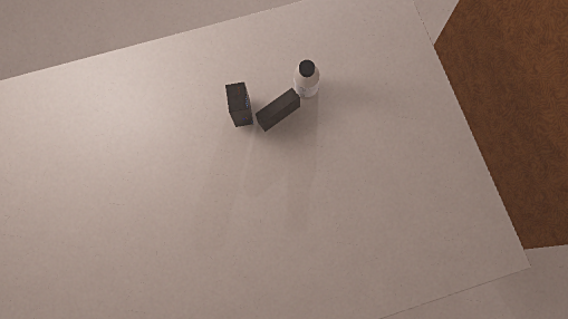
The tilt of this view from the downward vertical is 14 deg.
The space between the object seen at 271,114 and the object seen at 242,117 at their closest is 1 centimetre.
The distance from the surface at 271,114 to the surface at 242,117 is 6 centimetres.
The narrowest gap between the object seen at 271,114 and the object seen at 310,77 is 1 centimetre.
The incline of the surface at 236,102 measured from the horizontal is 0 deg.
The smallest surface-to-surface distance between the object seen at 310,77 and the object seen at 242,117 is 9 centimetres.
